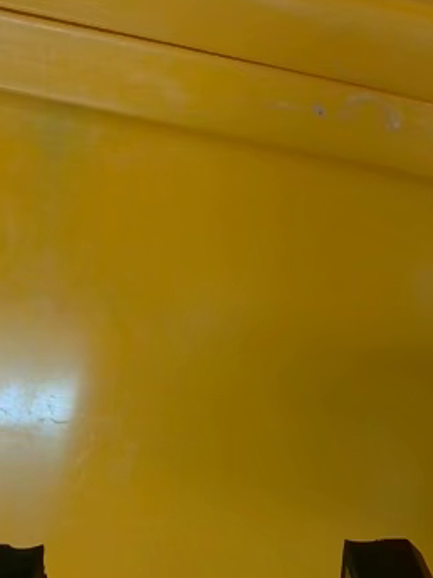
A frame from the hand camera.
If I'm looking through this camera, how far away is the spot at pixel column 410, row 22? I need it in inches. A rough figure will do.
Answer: It's roughly 5 in from the lens.
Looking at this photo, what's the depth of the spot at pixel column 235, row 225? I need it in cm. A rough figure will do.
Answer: Maybe 21 cm.
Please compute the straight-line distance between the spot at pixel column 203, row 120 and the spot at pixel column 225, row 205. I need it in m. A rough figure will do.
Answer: Just about 0.08 m.
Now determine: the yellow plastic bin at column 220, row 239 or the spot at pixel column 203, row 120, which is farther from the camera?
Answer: The yellow plastic bin at column 220, row 239 is further.
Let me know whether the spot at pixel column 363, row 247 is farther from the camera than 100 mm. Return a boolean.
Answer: true
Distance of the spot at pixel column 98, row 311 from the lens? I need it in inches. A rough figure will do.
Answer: Roughly 9 in.
